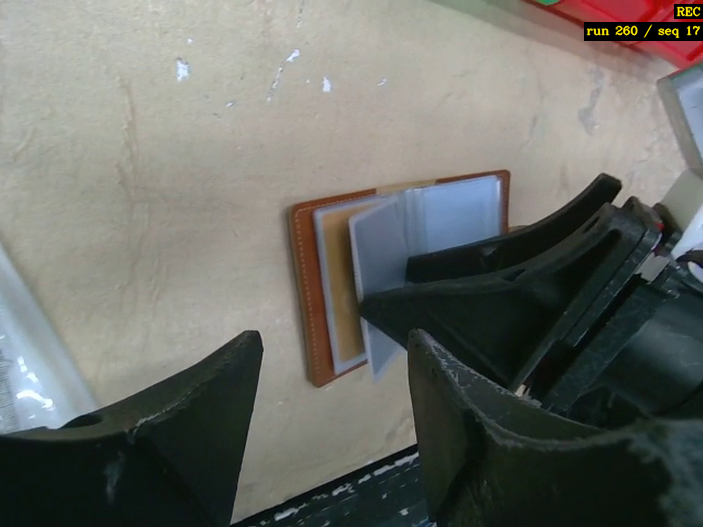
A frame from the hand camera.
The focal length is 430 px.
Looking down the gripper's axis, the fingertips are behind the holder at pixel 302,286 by six centimetres.
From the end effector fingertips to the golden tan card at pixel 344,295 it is nine centimetres.
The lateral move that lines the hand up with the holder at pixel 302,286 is two centimetres to the left.
